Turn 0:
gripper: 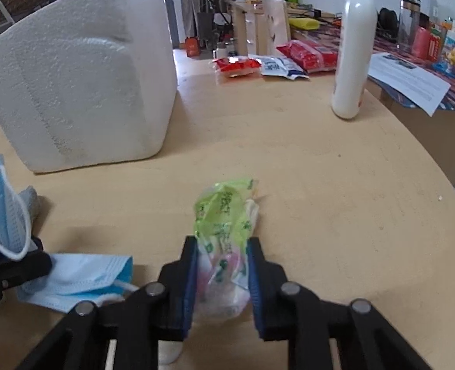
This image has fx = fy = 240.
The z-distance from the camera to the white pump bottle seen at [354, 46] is eighteen centimetres.
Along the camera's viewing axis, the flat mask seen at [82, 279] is ten centimetres out.
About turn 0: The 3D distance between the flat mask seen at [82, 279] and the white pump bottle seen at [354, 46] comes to twenty-nine centimetres.
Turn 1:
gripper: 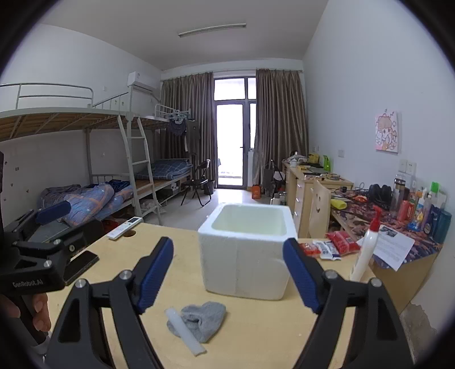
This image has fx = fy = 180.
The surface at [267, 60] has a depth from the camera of two hundred ninety-five centimetres.
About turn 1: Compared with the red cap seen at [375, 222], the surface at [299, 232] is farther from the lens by one hundred thirty-nine centimetres.
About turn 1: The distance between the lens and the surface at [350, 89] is one hundred twenty-four centimetres.
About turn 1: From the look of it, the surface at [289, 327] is twenty-four centimetres from the camera.
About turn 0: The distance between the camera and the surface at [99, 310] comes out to seven centimetres.
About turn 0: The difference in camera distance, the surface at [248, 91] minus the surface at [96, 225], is thirteen centimetres.
